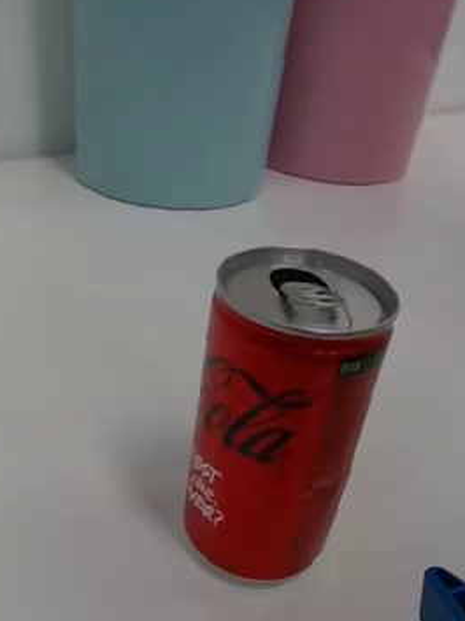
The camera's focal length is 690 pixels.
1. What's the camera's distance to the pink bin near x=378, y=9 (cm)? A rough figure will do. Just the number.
55
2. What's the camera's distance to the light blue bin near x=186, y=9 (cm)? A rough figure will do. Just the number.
46
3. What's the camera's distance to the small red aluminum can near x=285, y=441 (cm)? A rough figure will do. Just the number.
20
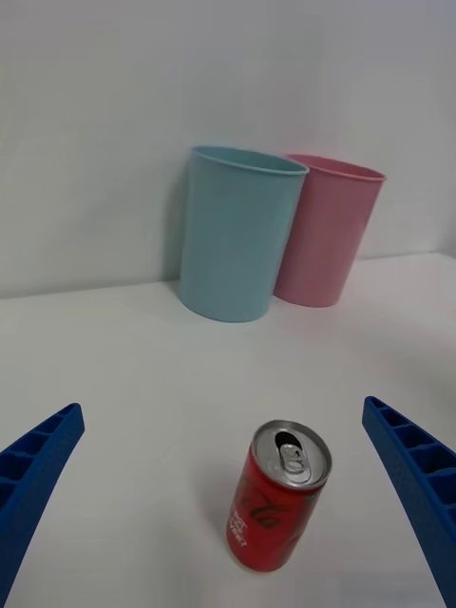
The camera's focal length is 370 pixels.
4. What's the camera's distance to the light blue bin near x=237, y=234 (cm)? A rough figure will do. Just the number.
49
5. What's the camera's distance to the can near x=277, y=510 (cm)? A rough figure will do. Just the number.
23
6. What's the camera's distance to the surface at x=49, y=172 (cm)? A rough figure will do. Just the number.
48
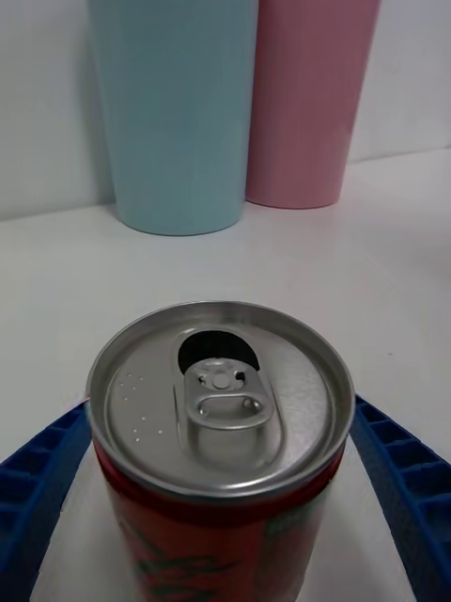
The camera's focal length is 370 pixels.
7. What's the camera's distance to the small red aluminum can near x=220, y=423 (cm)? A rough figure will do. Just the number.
7
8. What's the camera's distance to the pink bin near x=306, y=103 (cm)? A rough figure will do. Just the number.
40
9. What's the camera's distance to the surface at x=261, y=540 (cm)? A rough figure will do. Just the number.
6
